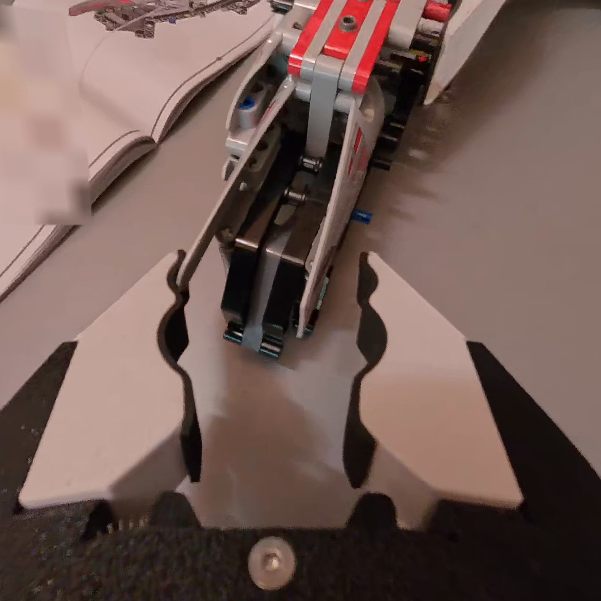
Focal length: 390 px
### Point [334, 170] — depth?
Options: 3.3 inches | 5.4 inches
5.4 inches

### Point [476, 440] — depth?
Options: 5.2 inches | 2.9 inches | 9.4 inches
2.9 inches

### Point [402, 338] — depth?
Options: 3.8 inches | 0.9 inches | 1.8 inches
3.8 inches

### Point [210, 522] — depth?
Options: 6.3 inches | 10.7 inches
6.3 inches

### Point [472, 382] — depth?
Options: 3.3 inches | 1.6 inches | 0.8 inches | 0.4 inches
3.3 inches

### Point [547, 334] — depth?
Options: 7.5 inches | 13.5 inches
7.5 inches

